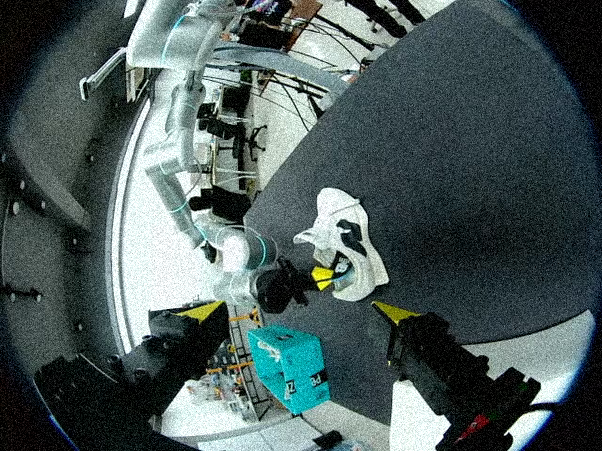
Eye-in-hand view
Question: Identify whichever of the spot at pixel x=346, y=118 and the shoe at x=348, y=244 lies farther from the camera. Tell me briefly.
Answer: The spot at pixel x=346, y=118 sits farther back.

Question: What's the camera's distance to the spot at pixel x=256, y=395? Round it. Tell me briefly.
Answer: The camera is 2.8 m from the spot at pixel x=256, y=395.

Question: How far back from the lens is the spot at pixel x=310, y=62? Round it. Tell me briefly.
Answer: I'd say 1.9 m.

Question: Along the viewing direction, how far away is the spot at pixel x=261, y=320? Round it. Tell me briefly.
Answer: That's 1.1 m.

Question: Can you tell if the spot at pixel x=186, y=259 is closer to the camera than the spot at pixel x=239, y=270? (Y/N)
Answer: N

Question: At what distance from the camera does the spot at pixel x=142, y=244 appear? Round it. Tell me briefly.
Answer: The camera is 2.6 m from the spot at pixel x=142, y=244.

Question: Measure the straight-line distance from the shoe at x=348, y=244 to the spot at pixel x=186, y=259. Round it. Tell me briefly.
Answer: Best guess: 3.3 m.

